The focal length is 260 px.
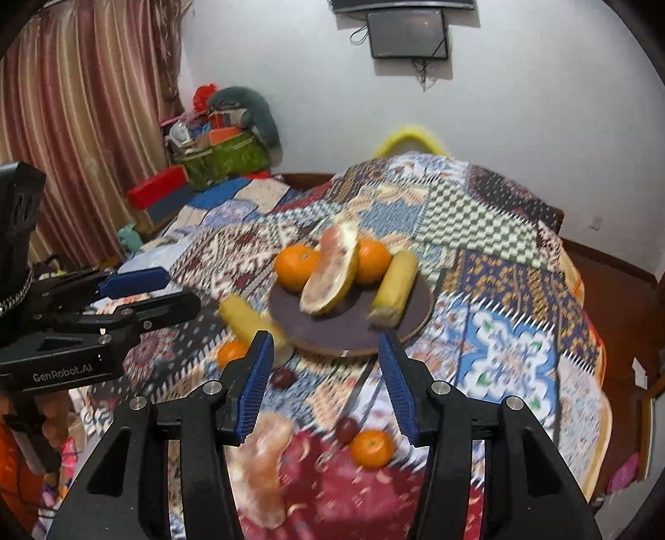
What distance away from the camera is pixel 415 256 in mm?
313

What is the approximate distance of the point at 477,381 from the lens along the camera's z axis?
0.199 metres

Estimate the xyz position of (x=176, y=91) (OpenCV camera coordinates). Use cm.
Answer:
(-120.5, -141.6, 141.7)

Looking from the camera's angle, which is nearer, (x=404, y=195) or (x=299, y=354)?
(x=299, y=354)

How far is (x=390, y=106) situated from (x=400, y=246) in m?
1.170

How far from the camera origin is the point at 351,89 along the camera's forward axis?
120.1cm

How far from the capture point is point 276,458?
0.549 feet

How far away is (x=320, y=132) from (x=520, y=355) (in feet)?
5.205

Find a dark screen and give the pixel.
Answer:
(410, 33)

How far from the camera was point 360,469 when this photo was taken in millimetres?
160

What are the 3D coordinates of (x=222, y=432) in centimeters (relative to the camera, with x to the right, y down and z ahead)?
(-3.1, 4.6, 5.8)

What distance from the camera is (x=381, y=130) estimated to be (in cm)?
130.5

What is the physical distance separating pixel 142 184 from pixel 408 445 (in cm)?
130.8

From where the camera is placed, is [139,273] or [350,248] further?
[350,248]

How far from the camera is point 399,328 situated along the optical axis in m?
0.257

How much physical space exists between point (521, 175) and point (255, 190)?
4.479 ft

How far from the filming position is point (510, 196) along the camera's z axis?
0.480m

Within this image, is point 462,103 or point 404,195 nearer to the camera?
point 404,195
